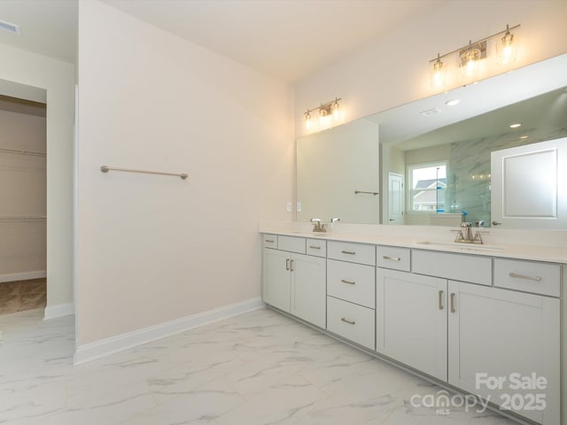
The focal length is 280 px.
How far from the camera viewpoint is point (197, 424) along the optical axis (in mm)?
1353

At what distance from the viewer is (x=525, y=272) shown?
1293 mm

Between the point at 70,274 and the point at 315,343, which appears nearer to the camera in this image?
the point at 315,343

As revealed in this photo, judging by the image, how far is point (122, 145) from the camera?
2.10 m

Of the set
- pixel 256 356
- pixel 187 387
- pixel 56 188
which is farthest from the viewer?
pixel 56 188

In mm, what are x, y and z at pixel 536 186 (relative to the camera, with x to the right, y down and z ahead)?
(1528, -158, 1664)

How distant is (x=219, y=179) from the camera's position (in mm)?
2674

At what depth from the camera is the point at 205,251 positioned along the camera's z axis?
258 centimetres

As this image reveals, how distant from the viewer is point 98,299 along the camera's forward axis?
6.54ft

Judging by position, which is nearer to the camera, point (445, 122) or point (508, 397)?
point (508, 397)

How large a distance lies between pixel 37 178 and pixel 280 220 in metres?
4.09

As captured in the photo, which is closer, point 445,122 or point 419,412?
point 419,412

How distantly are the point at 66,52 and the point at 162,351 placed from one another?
2.91 meters

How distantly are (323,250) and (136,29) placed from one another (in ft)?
7.56

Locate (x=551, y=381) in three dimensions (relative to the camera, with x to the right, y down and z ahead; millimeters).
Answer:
(1194, 752, 1228)

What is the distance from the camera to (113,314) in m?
2.06

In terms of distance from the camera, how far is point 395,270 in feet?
5.89

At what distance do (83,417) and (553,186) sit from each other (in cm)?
285

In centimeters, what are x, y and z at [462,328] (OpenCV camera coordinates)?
(97, 63, 148)

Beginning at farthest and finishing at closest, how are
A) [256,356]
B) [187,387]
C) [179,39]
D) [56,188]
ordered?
[56,188] > [179,39] > [256,356] > [187,387]

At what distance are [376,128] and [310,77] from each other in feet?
3.63

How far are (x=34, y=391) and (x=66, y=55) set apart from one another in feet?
9.53

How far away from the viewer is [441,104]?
206 centimetres
